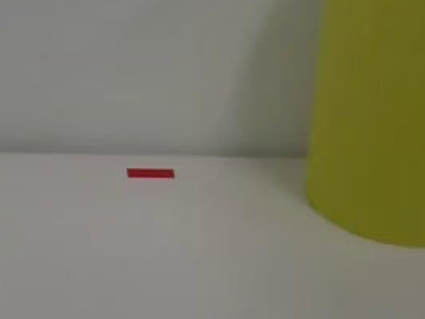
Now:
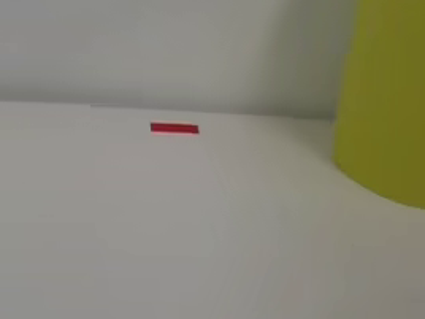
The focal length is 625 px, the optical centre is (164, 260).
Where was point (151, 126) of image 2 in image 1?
[127, 171]
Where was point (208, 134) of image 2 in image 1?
[183, 177]
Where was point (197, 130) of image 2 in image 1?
[172, 175]
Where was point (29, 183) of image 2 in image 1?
[9, 237]
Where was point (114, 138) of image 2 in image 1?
[92, 187]
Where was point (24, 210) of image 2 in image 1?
[5, 266]
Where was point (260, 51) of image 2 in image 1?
[231, 96]
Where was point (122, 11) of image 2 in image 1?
[95, 63]
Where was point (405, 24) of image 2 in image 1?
[366, 74]
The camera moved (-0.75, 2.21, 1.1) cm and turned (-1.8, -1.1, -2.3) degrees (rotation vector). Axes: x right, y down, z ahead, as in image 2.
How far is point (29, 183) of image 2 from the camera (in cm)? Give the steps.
Match in image 1: (9, 237)
Lens distortion: small
Corrected for the turn = (9, 237) rotated by (1.8, 1.1, 2.3) degrees = (23, 212)
Parallax in y = 212 - 183 = 29 px
Pixels from centre = 212 - 260 = -48 px
Depth = (focal length * move down - pixels from centre * move ahead) / parallax = (625 * 2.21 - (-48) * 1.1) / 29 = (1381.25 - (-52.8)) / 29 = 1434.05 / 29 = 49.4 cm
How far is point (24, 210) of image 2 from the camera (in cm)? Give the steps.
Match in image 1: (5, 266)
Lens distortion: small
Corrected for the turn = (5, 266) rotated by (1.8, 1.1, 2.3) degrees = (18, 240)
Parallax in y = 240 - 210 = 30 px
Pixels from centre = 240 - 260 = -20 px
Depth = (focal length * move down - pixels from centre * move ahead) / parallax = (625 * 2.21 - (-20) * 1.1) / 30 = (1381.25 - (-22)) / 30 = 1403.25 / 30 = 46.8 cm
